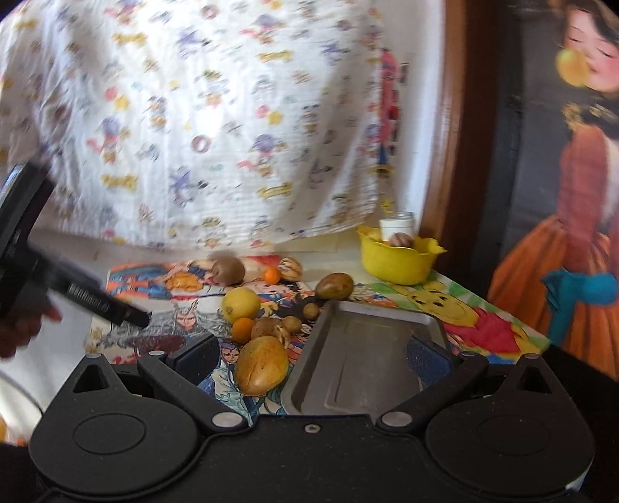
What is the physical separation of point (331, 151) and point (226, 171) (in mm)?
252

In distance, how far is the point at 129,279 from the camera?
45.0 cm

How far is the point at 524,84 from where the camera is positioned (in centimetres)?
57.4

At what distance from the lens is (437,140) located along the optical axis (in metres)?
0.67

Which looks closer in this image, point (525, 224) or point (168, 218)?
point (168, 218)

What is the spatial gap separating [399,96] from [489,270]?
0.59 meters

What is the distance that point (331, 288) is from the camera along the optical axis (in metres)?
0.51

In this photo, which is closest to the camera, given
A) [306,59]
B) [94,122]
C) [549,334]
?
[94,122]

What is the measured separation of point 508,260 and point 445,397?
2.865 ft

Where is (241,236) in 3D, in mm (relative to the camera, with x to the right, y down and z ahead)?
(-141, -60, 569)

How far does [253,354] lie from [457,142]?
2.307ft

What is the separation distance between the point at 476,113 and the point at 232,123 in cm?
66.3

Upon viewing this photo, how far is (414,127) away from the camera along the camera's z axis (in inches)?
28.55

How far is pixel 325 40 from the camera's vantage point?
48.8 cm

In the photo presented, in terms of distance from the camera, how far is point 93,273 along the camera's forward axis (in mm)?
471

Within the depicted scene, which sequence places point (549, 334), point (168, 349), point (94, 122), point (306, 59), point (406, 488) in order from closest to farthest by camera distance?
1. point (406, 488)
2. point (168, 349)
3. point (94, 122)
4. point (306, 59)
5. point (549, 334)

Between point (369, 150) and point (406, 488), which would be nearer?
point (406, 488)

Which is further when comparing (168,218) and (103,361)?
(168,218)

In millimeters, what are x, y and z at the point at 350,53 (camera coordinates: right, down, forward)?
(87, -484, 523)

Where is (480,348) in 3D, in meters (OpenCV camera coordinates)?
(0.256, 0.124, 0.377)

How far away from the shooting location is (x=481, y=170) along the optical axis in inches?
28.86

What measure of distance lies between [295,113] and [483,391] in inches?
22.22

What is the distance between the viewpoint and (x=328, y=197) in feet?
2.14
